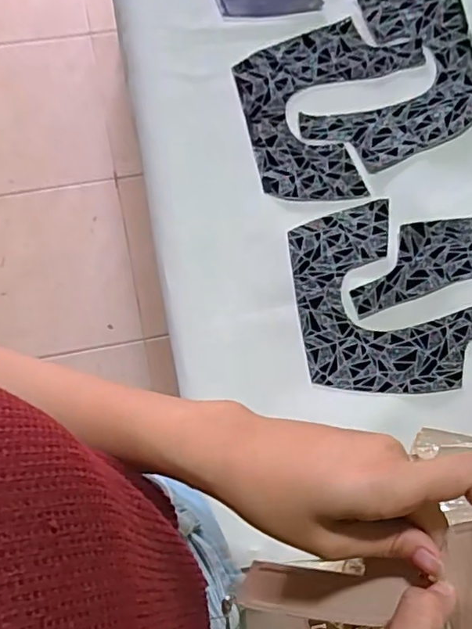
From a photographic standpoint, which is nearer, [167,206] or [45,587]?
[45,587]

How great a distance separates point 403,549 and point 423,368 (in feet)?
0.93

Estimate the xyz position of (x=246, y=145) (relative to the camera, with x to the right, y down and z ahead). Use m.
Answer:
(0.015, -0.151, 0.609)

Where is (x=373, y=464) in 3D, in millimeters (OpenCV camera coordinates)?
(57, 62, 231)

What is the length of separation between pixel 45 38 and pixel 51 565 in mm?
1647

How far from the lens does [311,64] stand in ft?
2.11

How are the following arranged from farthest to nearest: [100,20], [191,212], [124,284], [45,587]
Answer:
[100,20], [124,284], [191,212], [45,587]

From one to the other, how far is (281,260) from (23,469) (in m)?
0.40

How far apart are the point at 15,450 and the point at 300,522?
0.383 ft

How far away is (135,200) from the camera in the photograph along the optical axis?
144.7cm

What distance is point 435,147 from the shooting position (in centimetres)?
58.1

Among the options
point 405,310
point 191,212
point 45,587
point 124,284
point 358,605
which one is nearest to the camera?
point 45,587

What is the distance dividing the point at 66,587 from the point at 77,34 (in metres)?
1.63

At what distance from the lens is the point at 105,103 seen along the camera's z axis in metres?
1.55

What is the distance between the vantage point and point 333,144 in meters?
0.60

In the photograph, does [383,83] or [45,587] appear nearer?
[45,587]

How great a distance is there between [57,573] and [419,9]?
25.05 inches

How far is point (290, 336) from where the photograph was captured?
1.734 feet

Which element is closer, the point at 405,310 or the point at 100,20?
the point at 405,310

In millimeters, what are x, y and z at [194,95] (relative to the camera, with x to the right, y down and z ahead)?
(-33, -200, 638)

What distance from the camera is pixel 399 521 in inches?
9.61

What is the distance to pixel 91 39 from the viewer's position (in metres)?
1.61

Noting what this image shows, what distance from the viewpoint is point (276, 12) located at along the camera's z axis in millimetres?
669
